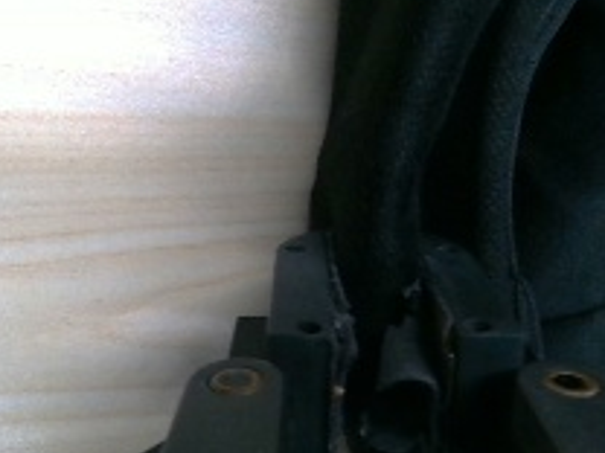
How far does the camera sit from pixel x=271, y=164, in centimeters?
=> 12.1 centimeters
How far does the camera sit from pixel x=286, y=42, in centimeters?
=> 12.1 centimeters
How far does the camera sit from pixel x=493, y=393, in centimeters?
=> 7.6 centimeters
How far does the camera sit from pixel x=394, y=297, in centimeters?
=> 9.8 centimeters
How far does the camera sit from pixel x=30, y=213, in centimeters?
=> 10.7 centimeters
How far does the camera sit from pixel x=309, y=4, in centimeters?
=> 12.0 centimeters
